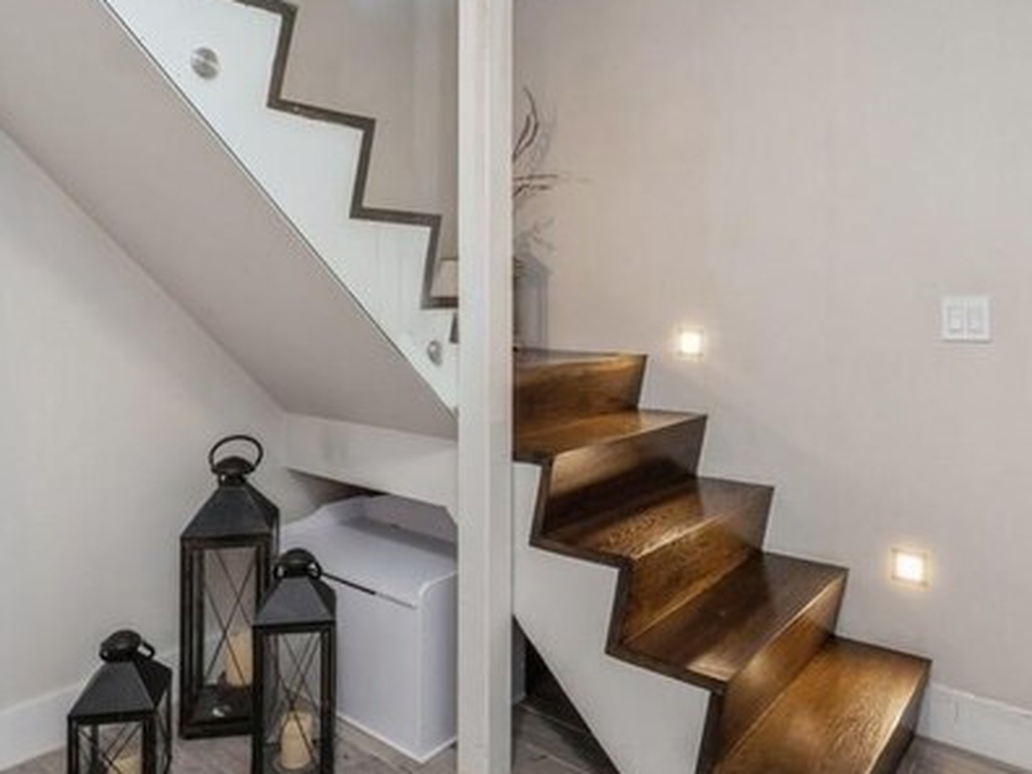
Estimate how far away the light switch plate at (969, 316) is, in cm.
199.1
